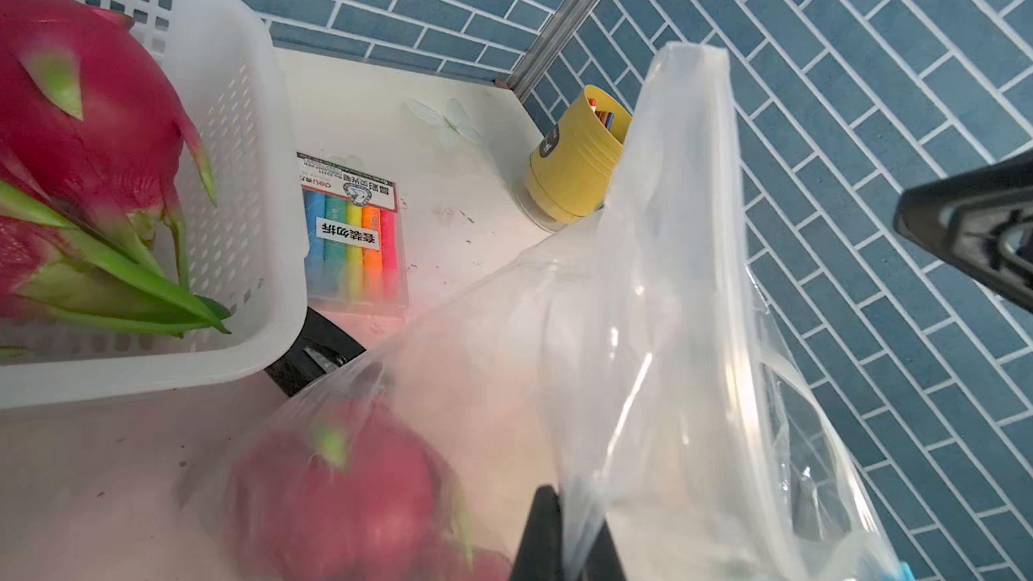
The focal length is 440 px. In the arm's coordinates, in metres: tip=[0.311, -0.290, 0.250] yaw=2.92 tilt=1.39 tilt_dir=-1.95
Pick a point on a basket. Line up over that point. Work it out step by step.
Basket: at (209, 43)
Spot straight below the gripper: (563, 489)
Error right in the picture: about -0.185 m
Error up in the picture: about 0.273 m
Picture right, in the arm's axes = (cos(yaw), sin(yaw)) = (cos(2.92), sin(2.92)) = (-0.976, 0.220)
Picture up, in the arm's axes = (-sin(yaw), cos(yaw)) = (-0.220, -0.976)
Move = error right * picture right + error up * picture up = -0.185 * (-0.976, 0.220) + 0.273 * (-0.220, -0.976) = (0.120, -0.307) m
Target = tip + move = (0.311, -0.290) + (0.120, -0.307) = (0.431, -0.597) m
Distance to move = sqrt(0.120^2 + (-0.307)^2) = 0.330 m
Already lined up (within 0.02 m)? 0.330 >= 0.02, so no
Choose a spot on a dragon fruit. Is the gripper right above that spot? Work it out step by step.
Dragon fruit: at (55, 84)
Spot straight below the gripper: (563, 489)
Error right in the picture: about -0.195 m
Error up in the picture: about 0.166 m
Picture right, in the arm's axes = (cos(yaw), sin(yaw)) = (cos(2.92), sin(2.92)) = (-0.976, 0.220)
Picture up, in the arm's axes = (-sin(yaw), cos(yaw)) = (-0.220, -0.976)
Move = error right * picture right + error up * picture up = -0.195 * (-0.976, 0.220) + 0.166 * (-0.220, -0.976) = (0.154, -0.205) m
Target = tip + move = (0.311, -0.290) + (0.154, -0.205) = (0.465, -0.495) m
Distance to move = sqrt(0.154^2 + (-0.205)^2) = 0.256 m
Lined up (within 0.02 m)? 0.256 >= 0.02, so no
